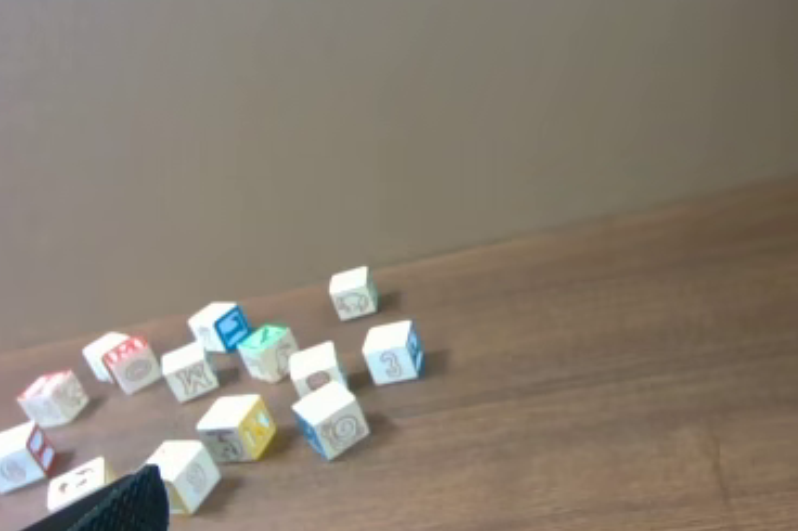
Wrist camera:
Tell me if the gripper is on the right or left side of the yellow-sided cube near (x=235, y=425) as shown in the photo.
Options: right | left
right
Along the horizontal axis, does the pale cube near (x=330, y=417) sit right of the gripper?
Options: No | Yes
No
